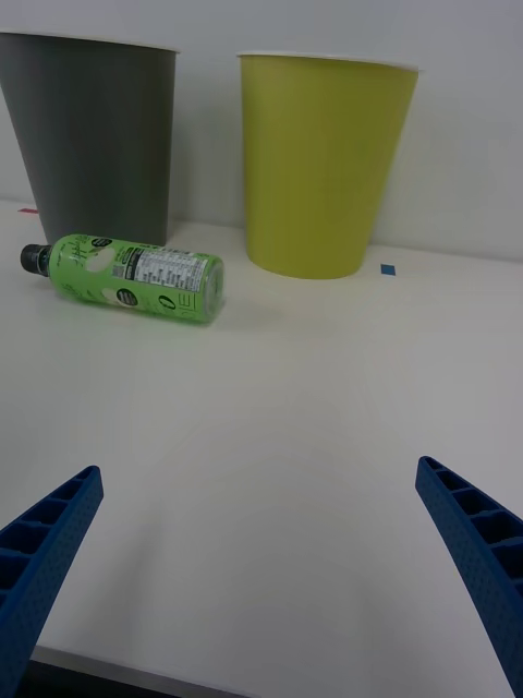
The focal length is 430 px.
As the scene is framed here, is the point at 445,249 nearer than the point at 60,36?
No

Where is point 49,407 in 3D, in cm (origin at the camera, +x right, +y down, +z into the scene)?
(-14.8, 4.0, 29.9)

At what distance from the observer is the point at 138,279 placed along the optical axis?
0.386 m

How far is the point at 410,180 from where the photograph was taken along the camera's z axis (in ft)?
2.015

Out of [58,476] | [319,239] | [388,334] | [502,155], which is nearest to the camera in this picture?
[58,476]

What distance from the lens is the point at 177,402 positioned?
1.026ft

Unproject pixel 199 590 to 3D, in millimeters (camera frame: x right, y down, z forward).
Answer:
(-28, 113, 199)

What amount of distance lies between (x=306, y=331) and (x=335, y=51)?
39.1 centimetres

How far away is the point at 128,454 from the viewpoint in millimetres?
268

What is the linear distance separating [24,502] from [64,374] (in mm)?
120

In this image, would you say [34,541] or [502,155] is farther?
[502,155]

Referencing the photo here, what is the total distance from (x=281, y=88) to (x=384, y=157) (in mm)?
133

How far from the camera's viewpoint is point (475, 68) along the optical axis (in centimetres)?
52.9

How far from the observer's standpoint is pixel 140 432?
28.4cm

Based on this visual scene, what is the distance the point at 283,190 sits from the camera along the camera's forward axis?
0.473m

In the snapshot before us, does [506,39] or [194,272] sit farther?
[506,39]

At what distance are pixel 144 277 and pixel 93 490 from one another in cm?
27.4

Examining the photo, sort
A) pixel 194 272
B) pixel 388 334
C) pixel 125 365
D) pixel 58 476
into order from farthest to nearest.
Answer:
pixel 388 334
pixel 194 272
pixel 125 365
pixel 58 476

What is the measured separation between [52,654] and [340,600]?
0.126m

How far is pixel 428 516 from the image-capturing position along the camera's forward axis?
0.797 ft

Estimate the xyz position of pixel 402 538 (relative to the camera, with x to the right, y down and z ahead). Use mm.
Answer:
(77, 102, 230)

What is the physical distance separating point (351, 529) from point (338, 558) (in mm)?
20

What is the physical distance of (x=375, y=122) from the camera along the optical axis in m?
0.429
